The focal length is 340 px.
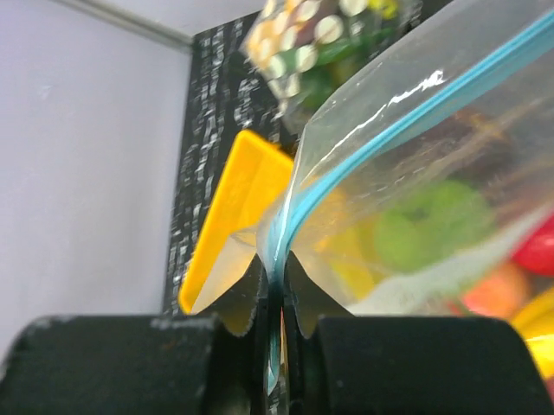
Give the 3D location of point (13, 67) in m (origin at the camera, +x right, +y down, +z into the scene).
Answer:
(-0.496, -0.267, 0.623)

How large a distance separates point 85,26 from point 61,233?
1.430 ft

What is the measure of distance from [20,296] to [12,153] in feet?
0.96

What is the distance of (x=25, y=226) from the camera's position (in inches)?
26.84

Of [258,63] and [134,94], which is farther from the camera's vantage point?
[134,94]

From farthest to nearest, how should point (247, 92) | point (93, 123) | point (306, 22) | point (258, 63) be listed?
point (93, 123)
point (247, 92)
point (258, 63)
point (306, 22)

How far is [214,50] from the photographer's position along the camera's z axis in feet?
2.42

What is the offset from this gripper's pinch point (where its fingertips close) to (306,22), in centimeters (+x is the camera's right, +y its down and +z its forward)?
(3.3, -24.6, 25.5)

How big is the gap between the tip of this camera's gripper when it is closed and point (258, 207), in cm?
46.4

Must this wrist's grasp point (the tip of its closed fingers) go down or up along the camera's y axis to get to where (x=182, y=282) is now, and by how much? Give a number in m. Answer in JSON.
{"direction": "down", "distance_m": 0.149}

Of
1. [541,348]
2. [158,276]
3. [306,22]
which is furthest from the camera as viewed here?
[158,276]

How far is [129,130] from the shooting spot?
30.75 inches

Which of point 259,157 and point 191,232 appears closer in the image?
point 259,157

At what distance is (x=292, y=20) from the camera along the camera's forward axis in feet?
1.40

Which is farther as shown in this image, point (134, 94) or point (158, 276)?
point (158, 276)

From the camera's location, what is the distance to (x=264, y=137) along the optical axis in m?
0.61

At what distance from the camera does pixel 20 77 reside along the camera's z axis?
633mm

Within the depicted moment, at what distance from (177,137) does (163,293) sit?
1.371 ft

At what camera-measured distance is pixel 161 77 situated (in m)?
0.81

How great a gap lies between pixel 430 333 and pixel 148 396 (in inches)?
1.06

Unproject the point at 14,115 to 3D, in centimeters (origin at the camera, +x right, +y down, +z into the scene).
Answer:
(-50.6, -18.2, 63.6)

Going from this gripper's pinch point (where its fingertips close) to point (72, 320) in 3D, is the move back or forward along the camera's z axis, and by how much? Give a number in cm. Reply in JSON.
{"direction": "back", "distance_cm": 11.5}

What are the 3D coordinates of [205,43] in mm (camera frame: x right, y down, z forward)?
(-170, -380, 763)

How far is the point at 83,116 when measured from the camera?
71.4 cm

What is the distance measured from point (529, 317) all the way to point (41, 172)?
81.7 cm

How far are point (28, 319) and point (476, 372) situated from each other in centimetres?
90.9

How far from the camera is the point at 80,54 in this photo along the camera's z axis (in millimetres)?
690
